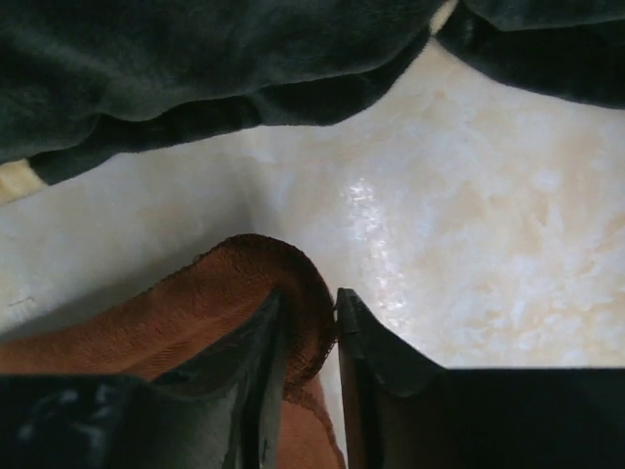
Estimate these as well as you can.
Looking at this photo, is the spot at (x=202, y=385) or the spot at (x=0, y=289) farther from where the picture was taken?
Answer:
spot at (x=0, y=289)
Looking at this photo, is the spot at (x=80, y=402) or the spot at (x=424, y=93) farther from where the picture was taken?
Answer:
spot at (x=424, y=93)
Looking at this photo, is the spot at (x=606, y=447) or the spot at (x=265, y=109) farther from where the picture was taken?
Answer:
spot at (x=265, y=109)
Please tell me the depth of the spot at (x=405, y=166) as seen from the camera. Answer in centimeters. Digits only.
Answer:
23.3
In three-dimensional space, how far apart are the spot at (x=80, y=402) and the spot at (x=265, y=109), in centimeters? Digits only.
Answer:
19.0
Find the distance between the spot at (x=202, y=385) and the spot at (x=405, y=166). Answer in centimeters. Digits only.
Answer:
18.9
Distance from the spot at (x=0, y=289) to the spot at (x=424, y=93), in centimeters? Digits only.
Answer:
24.9
